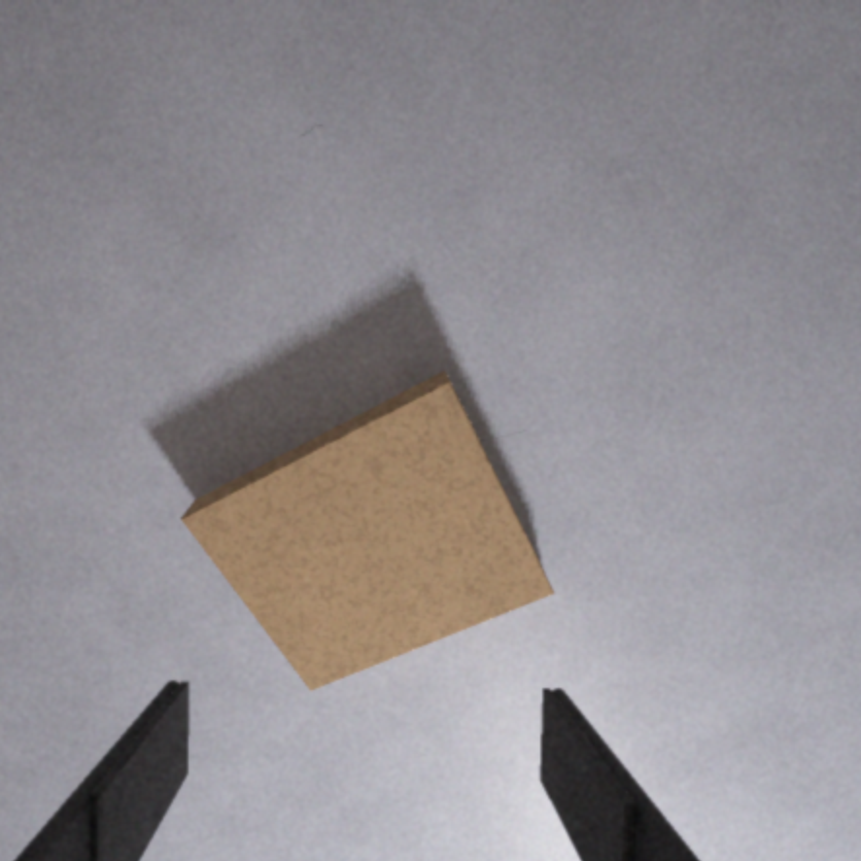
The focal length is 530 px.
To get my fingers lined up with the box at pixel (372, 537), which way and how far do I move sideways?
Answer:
2 millimetres to the right
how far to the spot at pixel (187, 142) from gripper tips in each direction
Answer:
77 millimetres to the left, 191 millimetres up and 122 millimetres forward
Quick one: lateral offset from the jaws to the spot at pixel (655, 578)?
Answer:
164 millimetres to the right
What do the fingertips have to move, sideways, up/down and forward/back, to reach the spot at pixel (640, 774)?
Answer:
185 millimetres to the right, 163 millimetres down and 243 millimetres forward
